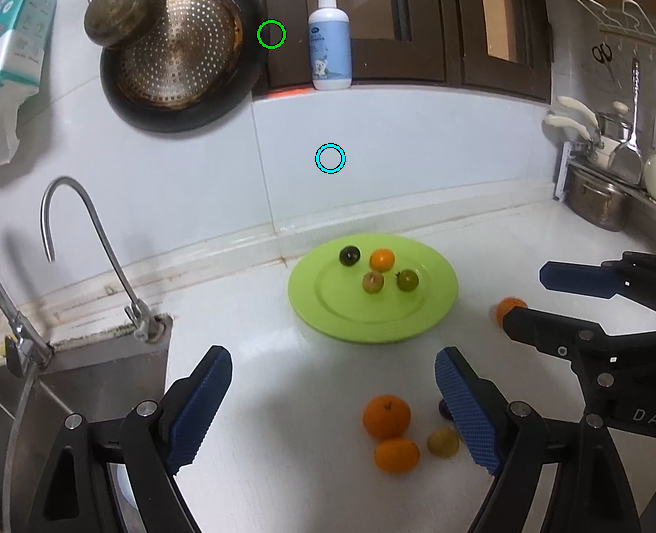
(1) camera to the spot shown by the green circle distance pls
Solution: From the viewpoint of this photo, the spot shown by the green circle is 33.1cm away.
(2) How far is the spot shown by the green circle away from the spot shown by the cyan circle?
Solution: The straight-line distance between the spot shown by the green circle and the spot shown by the cyan circle is 22.6cm.
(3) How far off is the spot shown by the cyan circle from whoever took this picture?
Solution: Measured from the camera, the spot shown by the cyan circle is 40.7cm away.
